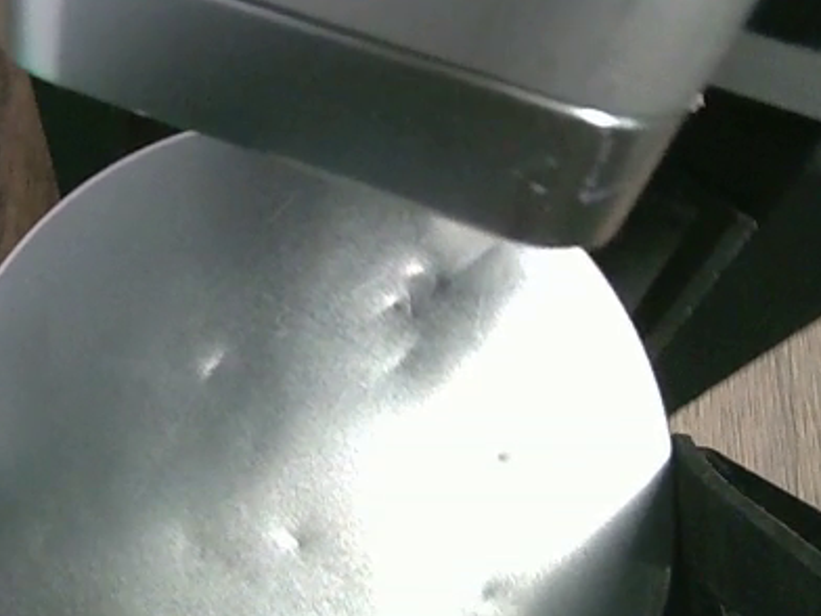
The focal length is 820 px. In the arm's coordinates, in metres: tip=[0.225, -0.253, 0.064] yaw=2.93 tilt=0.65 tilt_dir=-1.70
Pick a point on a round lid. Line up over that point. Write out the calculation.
Round lid: at (287, 434)
Going straight down, the gripper lands at: (298, 509)
Error right in the image ≈ 0.000 m
Error up in the image ≈ 0.009 m
Image right, in the arm's axes = (cos(yaw), sin(yaw)) = (cos(2.93), sin(2.93)) = (-0.978, 0.210)
Image up, in the arm's axes = (-sin(yaw), cos(yaw)) = (-0.210, -0.978)
Move = error right × image right + error up × image up = 0.000 × (-0.978, 0.210) + 0.009 × (-0.210, -0.978) = (-0.002, -0.009) m
New position = tip + move = (0.225, -0.253) + (-0.002, -0.009) = (0.223, -0.262) m
Length of the move = √((-0.002)² + (-0.009)²) = 0.009 m
Lined up already (within 0.02 m)? 0.009 < 0.02, so yes
